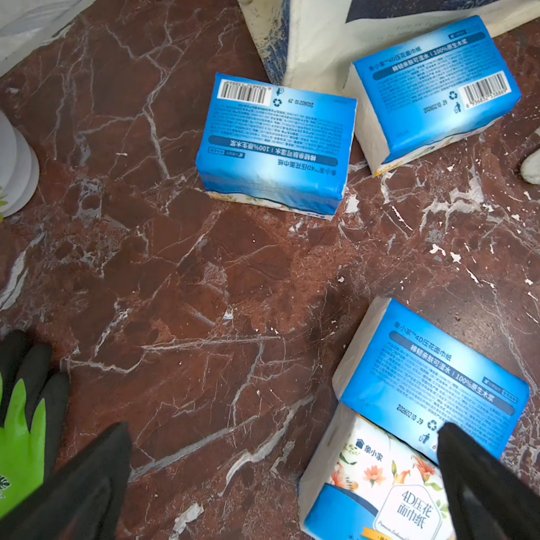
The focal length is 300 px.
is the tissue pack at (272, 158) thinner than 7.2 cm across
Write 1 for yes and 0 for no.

0

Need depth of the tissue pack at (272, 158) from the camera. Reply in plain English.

Maybe 26.0 cm.

